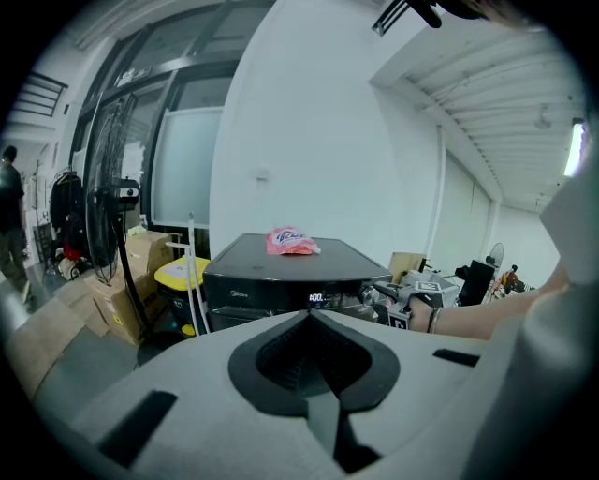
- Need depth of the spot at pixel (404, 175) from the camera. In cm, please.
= 115.9
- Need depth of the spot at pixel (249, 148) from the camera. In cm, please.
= 86.4
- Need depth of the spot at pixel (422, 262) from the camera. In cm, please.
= 141.5
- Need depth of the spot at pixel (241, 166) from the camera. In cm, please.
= 88.5
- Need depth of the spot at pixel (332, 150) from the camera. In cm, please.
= 97.6
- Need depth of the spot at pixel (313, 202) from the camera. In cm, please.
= 105.7
